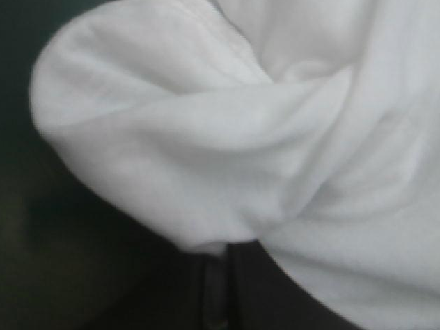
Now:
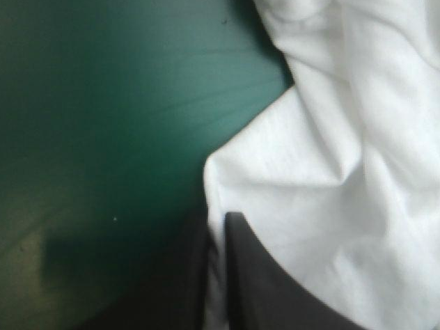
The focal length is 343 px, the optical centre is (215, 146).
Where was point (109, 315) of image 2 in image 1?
on the gripper
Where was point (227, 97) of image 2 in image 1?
out of view
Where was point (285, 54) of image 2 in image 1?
out of view
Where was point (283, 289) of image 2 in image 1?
on the gripper
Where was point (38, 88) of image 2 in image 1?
out of view
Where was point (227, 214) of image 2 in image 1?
moved
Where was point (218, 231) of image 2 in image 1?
moved
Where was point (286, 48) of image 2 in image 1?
out of view
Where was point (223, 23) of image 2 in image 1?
out of view
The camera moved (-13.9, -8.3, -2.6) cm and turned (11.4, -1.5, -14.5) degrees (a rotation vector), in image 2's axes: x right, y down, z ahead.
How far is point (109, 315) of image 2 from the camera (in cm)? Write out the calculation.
Match in image 1: it moves with the camera, so can't triangulate
Depth by eye ≈ 6.2 cm
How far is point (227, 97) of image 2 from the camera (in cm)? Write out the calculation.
Match in image 1: out of view, so can't triangulate
Depth by eye ≈ 12.4 cm
